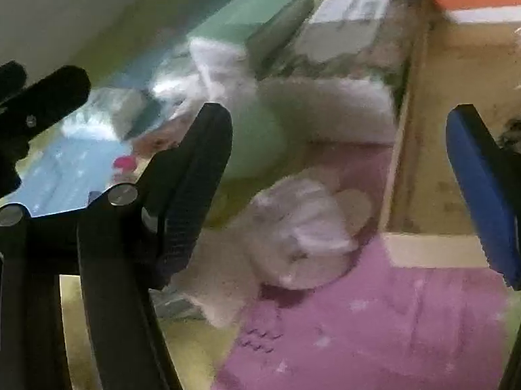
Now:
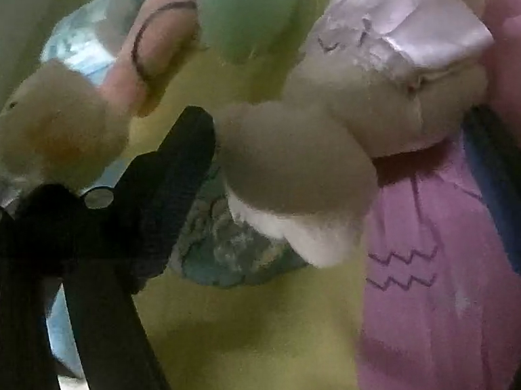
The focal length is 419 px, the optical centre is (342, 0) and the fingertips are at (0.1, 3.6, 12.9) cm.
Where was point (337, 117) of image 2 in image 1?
[247, 256]
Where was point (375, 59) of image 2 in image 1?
[280, 234]
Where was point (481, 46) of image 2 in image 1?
[342, 250]
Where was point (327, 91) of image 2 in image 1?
[247, 239]
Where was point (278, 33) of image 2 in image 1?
[247, 178]
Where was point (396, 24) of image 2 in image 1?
[301, 220]
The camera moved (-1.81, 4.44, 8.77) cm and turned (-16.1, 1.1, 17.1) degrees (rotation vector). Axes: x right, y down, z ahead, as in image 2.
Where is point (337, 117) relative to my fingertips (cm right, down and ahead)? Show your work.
In image 1: (247, 256)
Lens distortion: too large to triangulate
Depth by eye ≈ 10.8 cm
Right of the camera = (x − centre x) × depth / focal length = (337 − 342) × 10.8 / 419 = -0.1 cm
Down from the camera = (y − centre y) × depth / focal length = (117 − 0) × 10.8 / 419 = 3.0 cm
From the fingertips = (right, down, depth) − fingertips = (-0.1, 3.0, 10.8) − (0.1, 3.6, 12.9) = (-0.2, -0.6, -2.1) cm
Between the fingers? maybe
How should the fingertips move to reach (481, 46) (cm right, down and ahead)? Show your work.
In image 1: (342, 250)
Lens distortion: noticeable, but triangulation still works here
Without the rotation = (342, 250) rotated by (16.1, -1.1, -17.1) degrees = (384, 103)
Disparity in x = 384 − 481 = -97 px
Pixels from centre = 384 − 342 = 42 px
Depth = (focal length × move right − pixels from centre × move ahead) / disparity = (419 × (-1.81) − 42 × 8.77) / (-97) = (-758.39 − 368.34) / (-97) = -1126.73 / (-97) = 11.6 cm
Right of the camera ≈ 4.0 cm
Down from the camera ≈ 1.3 cm
From the fingertips = (right, down, depth) − fingertips = (4.0, 1.3, 11.6) − (0.1, 3.6, 12.9) = (3.9, -2.3, -1.3) cm
Between the fingers? no
